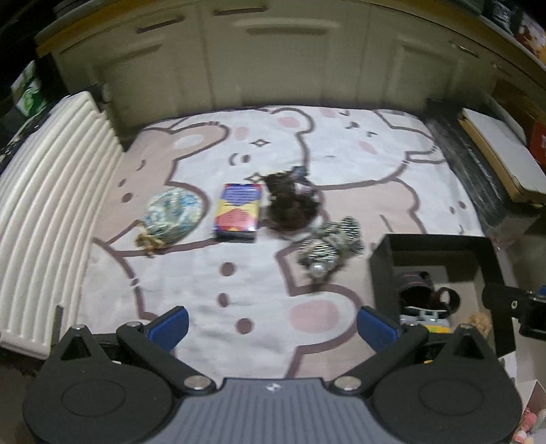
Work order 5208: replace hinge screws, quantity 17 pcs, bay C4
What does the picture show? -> A robot gripper's view looks down on a pale surface with curvy line and spot patterns, holding a few small objects and an open black bin with items inside.
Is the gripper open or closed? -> The gripper is open, with a gap between its two dark fingers.
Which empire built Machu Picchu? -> The Inca Empire built Machu Picchu in the 15th century.
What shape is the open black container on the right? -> It is a rectangular box.
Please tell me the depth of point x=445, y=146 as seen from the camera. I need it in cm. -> Estimated at 44.0 centimetres.
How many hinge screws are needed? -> 17 pcs
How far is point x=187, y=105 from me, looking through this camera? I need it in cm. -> About 49.5 centimetres from the camera.
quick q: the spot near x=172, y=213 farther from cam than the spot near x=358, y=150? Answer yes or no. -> No
